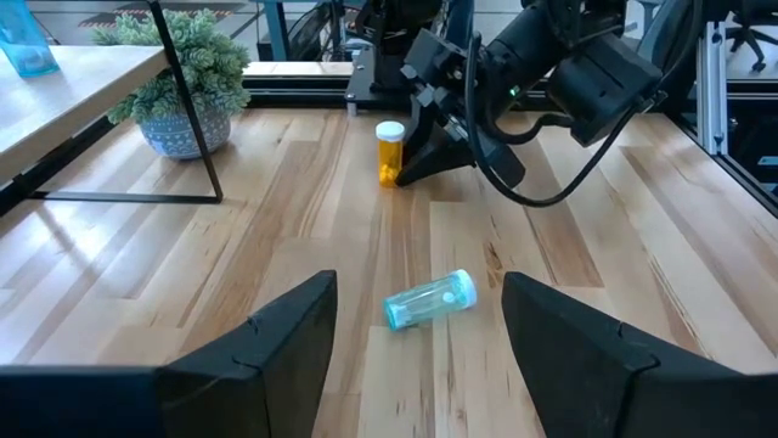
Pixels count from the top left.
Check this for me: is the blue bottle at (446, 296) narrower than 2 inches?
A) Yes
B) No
A)
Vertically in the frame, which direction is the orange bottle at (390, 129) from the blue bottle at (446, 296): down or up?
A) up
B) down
A)
